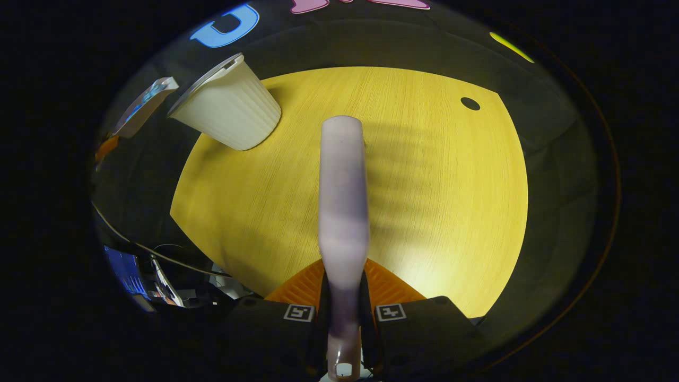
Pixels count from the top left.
### Looking at this photo, is the spot at <337, 300> farther from the camera than the spot at <306, 152>?
No

### How far apart are the spot at <374, 135> and the spot at <394, 159> in real space, point to point in centimeters?
Between the spot at <374, 135> and the spot at <394, 159>, the distance is 5.4 cm.

### How far are the spot at <325, 103> and the spot at <443, 103> from each other in centimeters?
The 3D distance between the spot at <325, 103> and the spot at <443, 103> comes to 22.4 cm.

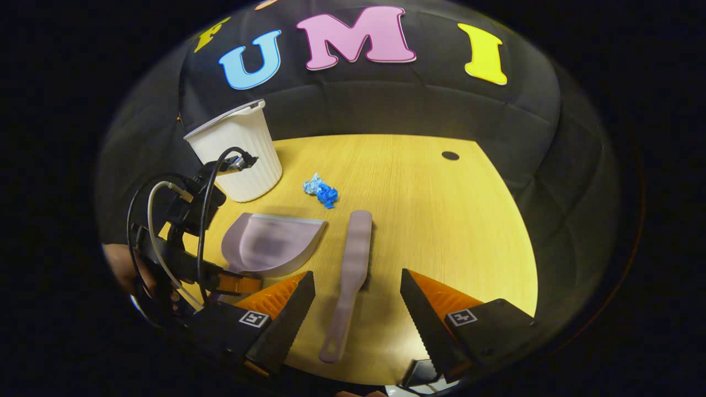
### Looking at this photo, is the spot at <327, 232> farther from the camera than the spot at <256, 301>?
Yes

### How far apart are the spot at <375, 279> and the spot at <281, 90> in real space, point to point in centimeters?
Between the spot at <375, 279> and the spot at <281, 90>, the distance is 67.6 cm.

### How far are the spot at <256, 301> and the spot at <301, 247> from each other in centimeters?
The 3D distance between the spot at <256, 301> and the spot at <301, 247> comes to 19.1 cm.

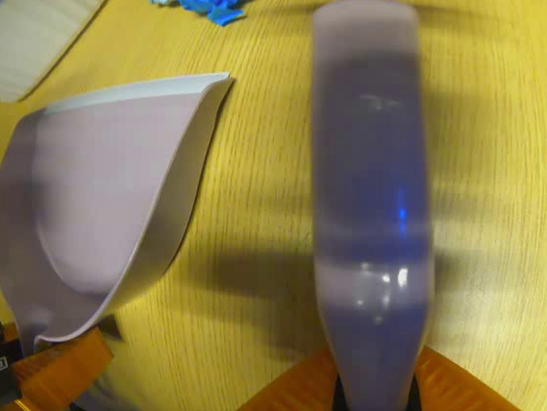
### Looking at this photo, is the spot at <459, 352> farther from the camera than the spot at <121, 299>?
No

### How far apart are the spot at <459, 352> and the spot at <253, 93> in real space, point to point in centimeters?
Between the spot at <459, 352> and the spot at <253, 93>, the distance is 17.0 cm.

### How far are the spot at <441, 76> and the spot at <470, 339> from each other in centimeters?
The 3D distance between the spot at <441, 76> and the spot at <470, 339> comes to 13.8 cm.

